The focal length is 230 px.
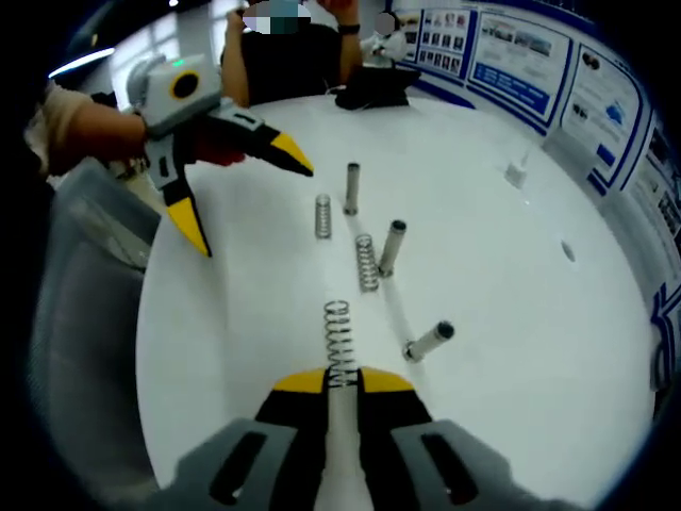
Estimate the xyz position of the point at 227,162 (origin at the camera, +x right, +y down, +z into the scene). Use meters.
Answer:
(-0.122, -0.105, 0.194)

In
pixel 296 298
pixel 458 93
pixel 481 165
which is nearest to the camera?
pixel 296 298

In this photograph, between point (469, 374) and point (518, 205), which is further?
point (518, 205)

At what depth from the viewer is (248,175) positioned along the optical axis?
10.92 inches

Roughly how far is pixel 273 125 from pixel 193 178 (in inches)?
8.44

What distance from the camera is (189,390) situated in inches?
4.91

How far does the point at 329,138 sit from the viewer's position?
0.347 m

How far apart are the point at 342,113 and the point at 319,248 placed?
407 mm

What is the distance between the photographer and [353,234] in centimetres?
22.0

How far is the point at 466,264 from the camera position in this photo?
0.205 m

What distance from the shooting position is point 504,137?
0.504 metres

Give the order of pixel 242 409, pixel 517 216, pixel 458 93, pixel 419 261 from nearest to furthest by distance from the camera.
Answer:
1. pixel 242 409
2. pixel 419 261
3. pixel 517 216
4. pixel 458 93

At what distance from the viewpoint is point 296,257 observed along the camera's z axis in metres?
0.201

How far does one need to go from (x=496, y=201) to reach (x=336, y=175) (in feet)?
0.794

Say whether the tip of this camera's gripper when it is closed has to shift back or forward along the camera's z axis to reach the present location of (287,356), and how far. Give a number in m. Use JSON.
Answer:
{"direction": "forward", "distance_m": 0.026}

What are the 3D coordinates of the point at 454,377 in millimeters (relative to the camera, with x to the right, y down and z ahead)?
(86, 90, 143)

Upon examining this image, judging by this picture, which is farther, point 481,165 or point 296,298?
point 481,165

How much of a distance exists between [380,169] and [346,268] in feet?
0.565

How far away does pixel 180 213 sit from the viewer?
0.125 m

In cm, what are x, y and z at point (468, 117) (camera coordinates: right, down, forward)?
(42.7, -49.7, 56.2)

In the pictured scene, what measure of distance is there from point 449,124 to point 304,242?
1.771 feet

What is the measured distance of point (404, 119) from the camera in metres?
0.438

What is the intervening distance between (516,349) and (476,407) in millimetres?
71

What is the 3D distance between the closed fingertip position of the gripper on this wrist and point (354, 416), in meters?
0.044

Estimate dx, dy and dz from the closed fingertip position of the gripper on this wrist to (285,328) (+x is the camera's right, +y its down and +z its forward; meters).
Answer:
(-0.049, -0.011, 0.038)

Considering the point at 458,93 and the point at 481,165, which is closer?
the point at 481,165

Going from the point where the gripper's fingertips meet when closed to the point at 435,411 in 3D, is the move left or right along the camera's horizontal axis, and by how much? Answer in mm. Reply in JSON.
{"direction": "right", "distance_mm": 63}
